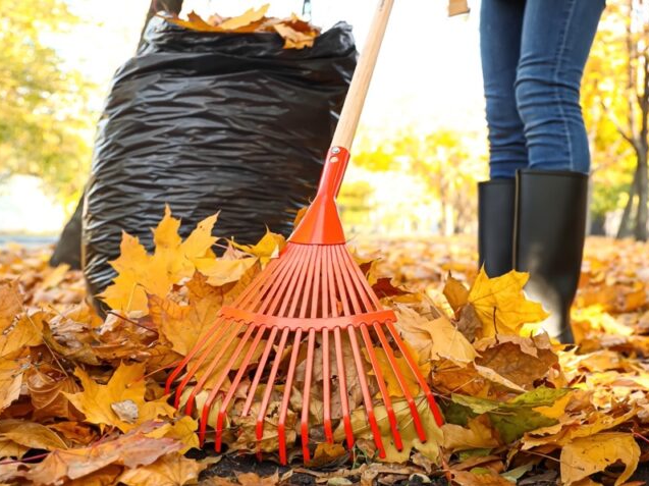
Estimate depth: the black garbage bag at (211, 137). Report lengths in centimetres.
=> ~177.5 centimetres
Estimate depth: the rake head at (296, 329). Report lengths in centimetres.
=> ~106.3 centimetres
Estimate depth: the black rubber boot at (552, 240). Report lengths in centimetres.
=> ~162.8 centimetres
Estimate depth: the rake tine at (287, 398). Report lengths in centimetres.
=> ~102.1 centimetres
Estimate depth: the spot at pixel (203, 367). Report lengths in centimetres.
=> ~108.8 centimetres
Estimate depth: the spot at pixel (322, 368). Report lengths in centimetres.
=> ~106.5 centimetres
